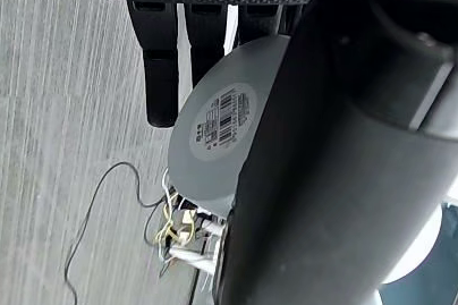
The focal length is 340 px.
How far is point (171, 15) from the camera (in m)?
0.128
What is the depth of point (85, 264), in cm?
119.6
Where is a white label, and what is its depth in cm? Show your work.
Location: (223, 121)
Endpoints: (194, 153), (252, 90)
Span in pixels = √((252 - 194)² + (153 - 90)²) = 86 px
True span ≈ 2.9 cm
Depth = focal length × true span / span in pixels = 340 × 2.9 / 86 = 11.5 cm
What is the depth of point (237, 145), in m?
0.102
